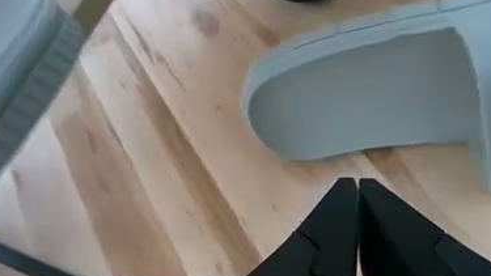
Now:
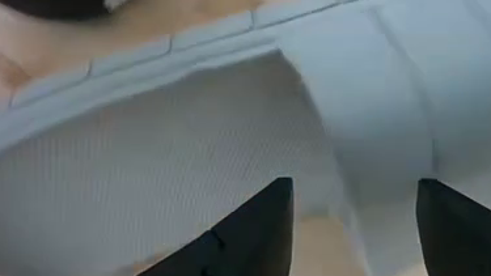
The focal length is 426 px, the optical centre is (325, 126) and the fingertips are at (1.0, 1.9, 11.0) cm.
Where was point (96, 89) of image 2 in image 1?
[340, 41]
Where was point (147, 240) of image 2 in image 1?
[360, 140]
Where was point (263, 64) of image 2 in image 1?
[442, 34]
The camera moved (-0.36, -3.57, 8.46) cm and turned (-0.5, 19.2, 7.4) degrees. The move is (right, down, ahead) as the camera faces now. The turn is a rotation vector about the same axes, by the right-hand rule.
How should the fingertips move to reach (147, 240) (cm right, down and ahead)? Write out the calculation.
Same point in image 1: (360, 140)
Lens distortion: small
With the camera's turn undone = (360, 140) rotated by (0.5, -19.2, -7.4) degrees = (217, 141)
Shift in y = 141 - 240 = -99 px
Pixels from centre = 141 - 126 = 15 px
Depth = (focal length · move down - pixels from centre · move ahead) / shift = (426 · (-3.57) - 15 · 8.46) / (-99) = (-1520.82 - 126.9) / (-99) = -1647.72 / (-99) = 16.6 cm
Right of the camera = (x - centre x) · depth / focal length = (147 - 325) · 16.6 / 426 = -6.9 cm
Down from the camera = (y - centre y) · depth / focal length = (240 - 126) · 16.6 / 426 = 4.4 cm
Offset = (right, down, depth) - fingertips = (-6.9, 4.4, 16.6) - (1.0, 1.9, 11.0) = (-7.9, 2.5, 5.6) cm
Is that point where the fingertips would close? no
